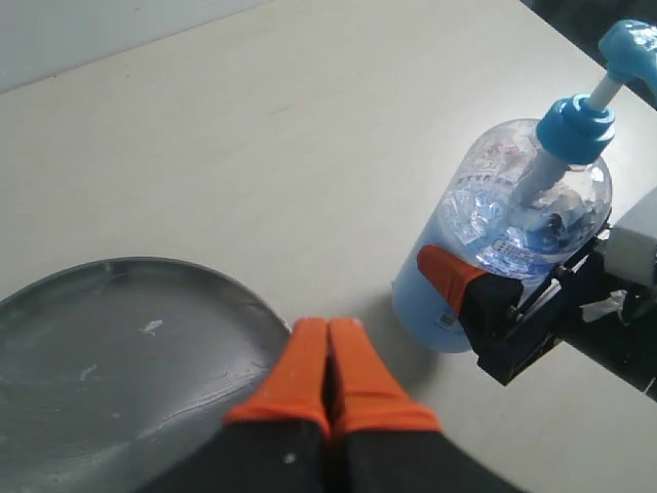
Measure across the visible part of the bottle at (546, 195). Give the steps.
Actual size ~ 7.7 cm
Edges: (488, 131), (587, 240)
Apparent size = sqrt((587 - 488)**2 + (240 - 131)**2) = 147 px
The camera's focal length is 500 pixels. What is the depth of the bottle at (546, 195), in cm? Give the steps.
Distance = focal length * actual size / apparent size = 500 * 7.7 / 147 = 26.2 cm
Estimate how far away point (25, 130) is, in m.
0.44
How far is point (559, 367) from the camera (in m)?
0.45
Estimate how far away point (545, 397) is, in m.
0.43
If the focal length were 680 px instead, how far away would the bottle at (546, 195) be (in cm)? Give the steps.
Distance = focal length * actual size / apparent size = 680 * 7.7 / 147 = 35.6 cm
